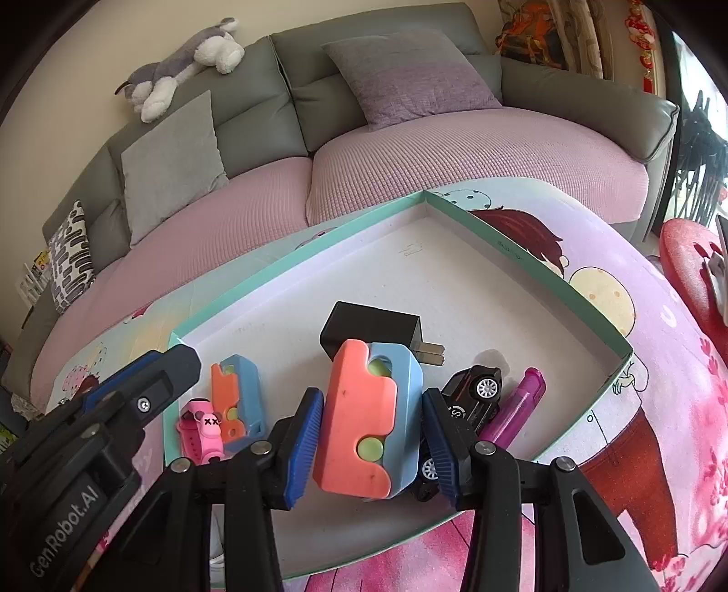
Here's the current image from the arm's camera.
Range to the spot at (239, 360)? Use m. The depth is 0.188 meters.
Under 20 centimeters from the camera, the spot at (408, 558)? yes
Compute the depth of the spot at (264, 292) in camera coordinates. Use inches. Approximately 9.8 inches.
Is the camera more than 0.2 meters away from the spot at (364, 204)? yes
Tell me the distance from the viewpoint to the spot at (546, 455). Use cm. Close to 11.5 centimeters.
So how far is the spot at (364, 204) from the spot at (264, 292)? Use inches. approx 8.5 inches
